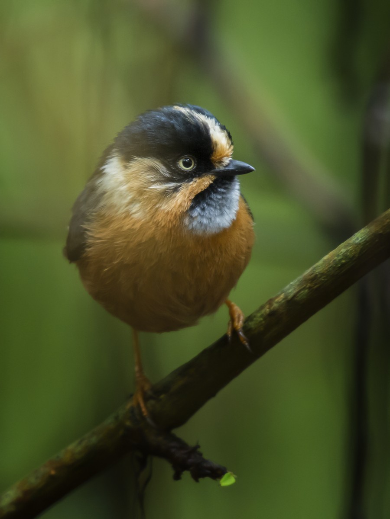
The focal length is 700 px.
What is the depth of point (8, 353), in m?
0.19
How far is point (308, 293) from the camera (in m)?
0.15
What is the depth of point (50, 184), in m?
0.19
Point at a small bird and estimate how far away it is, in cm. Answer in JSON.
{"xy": [163, 226], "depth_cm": 16.6}
